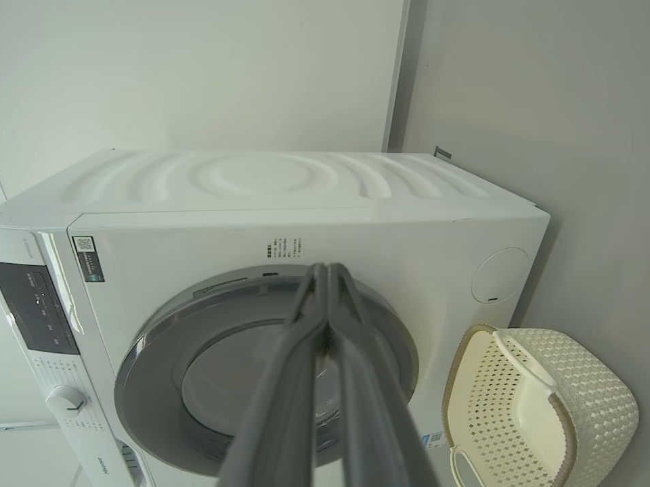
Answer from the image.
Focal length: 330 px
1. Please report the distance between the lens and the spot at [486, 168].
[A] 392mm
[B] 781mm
B
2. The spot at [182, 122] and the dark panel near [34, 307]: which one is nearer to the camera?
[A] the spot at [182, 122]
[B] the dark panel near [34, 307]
B
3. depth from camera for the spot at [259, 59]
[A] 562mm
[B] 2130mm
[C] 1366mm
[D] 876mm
D
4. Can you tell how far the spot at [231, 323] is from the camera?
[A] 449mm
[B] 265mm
A
